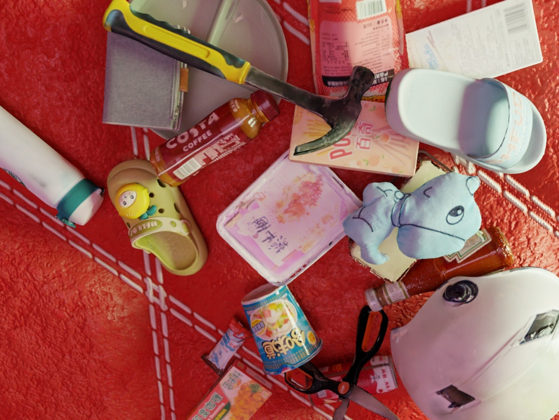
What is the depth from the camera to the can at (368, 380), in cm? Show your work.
Opposite edges: (310, 395), (396, 379)
Actual span across the view ≈ 13.3 cm
Span in pixels = √((396 - 310)² + (395 - 379)²) = 87 px
Focal length ≈ 530 px
Depth = focal length × actual span / span in pixels = 530 × 13.3 / 87 = 81.0 cm
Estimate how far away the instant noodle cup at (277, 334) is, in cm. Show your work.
Opposite edges: (269, 283), (297, 367)
Actual span across the view ≈ 13.0 cm
Span in pixels = √((297 - 269)² + (367 - 283)²) = 89 px
Depth = focal length × actual span / span in pixels = 530 × 13.0 / 89 = 77.4 cm
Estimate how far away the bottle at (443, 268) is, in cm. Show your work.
Opposite edges: (365, 292), (509, 245)
Actual span across the view ≈ 21.2 cm
Span in pixels = √((509 - 365)² + (292 - 245)²) = 151 px
Depth = focal length × actual span / span in pixels = 530 × 21.2 / 151 = 74.4 cm
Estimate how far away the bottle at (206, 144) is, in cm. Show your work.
Opposite edges: (157, 175), (274, 99)
Actual span across the view ≈ 18.0 cm
Span in pixels = √((274 - 157)² + (175 - 99)²) = 140 px
Depth = focal length × actual span / span in pixels = 530 × 18.0 / 140 = 68.1 cm
